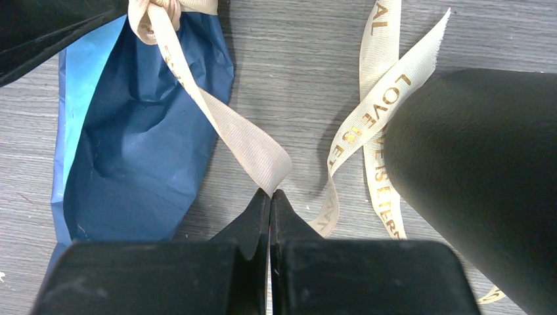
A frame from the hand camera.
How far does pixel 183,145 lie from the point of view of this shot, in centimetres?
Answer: About 18.6 centimetres.
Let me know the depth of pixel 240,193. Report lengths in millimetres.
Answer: About 222 millimetres.
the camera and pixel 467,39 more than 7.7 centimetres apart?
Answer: yes
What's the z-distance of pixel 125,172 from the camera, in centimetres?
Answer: Depth: 17.8 centimetres.
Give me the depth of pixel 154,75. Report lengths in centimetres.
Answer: Roughly 16.9 centimetres.
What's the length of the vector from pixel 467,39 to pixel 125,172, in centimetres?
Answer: Estimated: 23.3 centimetres.
